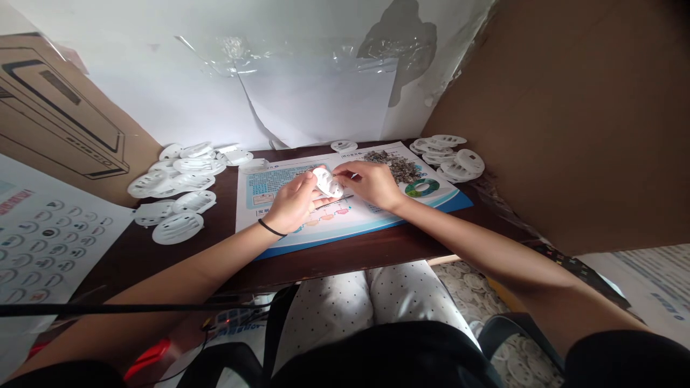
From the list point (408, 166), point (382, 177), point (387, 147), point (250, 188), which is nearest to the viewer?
point (382, 177)

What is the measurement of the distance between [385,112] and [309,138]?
20.4 cm

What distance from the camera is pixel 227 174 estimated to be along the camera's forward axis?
1.286ft

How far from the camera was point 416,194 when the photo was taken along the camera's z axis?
0.34 metres

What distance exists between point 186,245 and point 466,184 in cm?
51.8

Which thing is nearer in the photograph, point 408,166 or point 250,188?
point 250,188

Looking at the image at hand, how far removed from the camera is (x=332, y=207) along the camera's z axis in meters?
0.32

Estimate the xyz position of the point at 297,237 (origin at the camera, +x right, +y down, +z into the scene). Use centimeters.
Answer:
(-7.5, 8.9, 27.1)

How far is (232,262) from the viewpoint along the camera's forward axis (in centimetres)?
20.8

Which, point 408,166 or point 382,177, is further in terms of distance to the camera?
point 408,166

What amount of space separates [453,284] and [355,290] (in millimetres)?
621

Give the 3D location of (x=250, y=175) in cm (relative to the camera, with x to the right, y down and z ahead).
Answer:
(-20.5, -5.6, 37.7)

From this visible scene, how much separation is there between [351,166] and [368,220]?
127mm

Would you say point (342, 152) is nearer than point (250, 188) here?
No

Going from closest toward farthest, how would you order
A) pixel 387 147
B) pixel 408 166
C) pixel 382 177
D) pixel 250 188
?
pixel 382 177 → pixel 250 188 → pixel 408 166 → pixel 387 147

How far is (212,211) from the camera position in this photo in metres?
0.32

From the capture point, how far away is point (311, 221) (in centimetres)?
29.8

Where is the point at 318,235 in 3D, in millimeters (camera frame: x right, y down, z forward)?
(-41, 86, 274)

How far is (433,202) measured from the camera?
32.1 centimetres

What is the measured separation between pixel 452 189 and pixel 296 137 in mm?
395

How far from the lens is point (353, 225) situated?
290mm

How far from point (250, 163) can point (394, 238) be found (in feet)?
1.21

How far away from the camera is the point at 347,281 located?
0.40m
